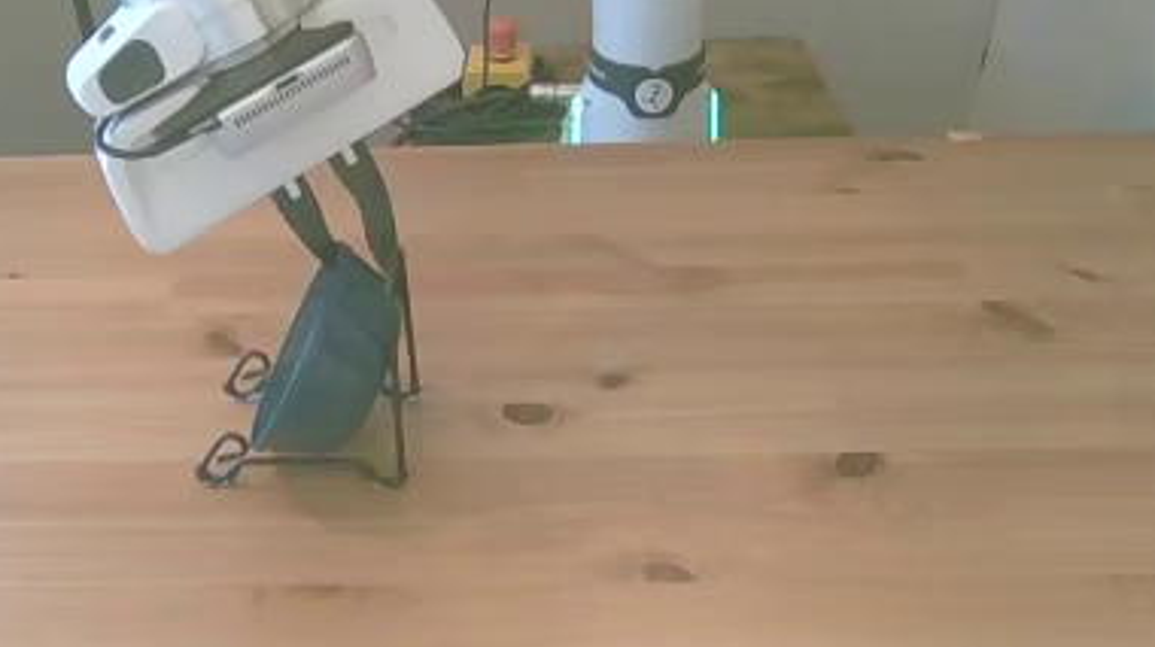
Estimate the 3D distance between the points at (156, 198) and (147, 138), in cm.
3.1
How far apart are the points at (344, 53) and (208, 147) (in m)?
0.086
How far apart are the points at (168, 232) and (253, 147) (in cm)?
6.2
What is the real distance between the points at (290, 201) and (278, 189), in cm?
1.0
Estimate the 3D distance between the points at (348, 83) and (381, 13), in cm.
4.0
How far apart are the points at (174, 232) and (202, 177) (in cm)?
3.2
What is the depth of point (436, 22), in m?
0.635
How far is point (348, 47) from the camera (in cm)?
62.3
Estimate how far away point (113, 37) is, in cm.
58.2
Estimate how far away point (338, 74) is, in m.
0.623
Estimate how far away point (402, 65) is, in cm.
63.5
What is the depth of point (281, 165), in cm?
62.6
